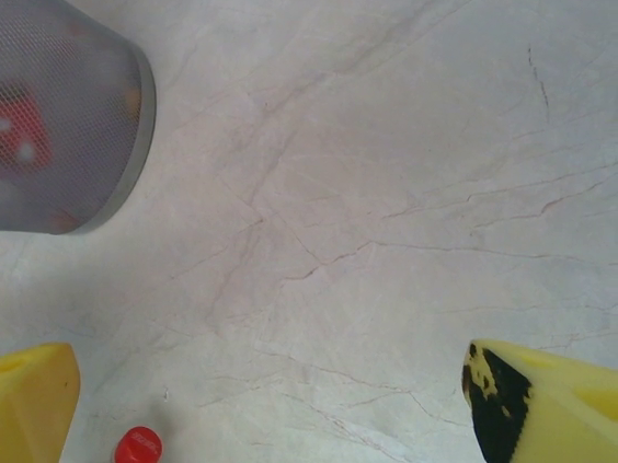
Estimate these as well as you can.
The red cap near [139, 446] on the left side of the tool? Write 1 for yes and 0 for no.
1
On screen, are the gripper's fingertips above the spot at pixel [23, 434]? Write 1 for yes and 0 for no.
1
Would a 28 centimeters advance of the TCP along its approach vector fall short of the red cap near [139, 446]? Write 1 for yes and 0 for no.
0
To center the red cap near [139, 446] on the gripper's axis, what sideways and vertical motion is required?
8.9 centimeters to the left, 21.8 centimeters down
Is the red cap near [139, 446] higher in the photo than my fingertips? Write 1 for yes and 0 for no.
0
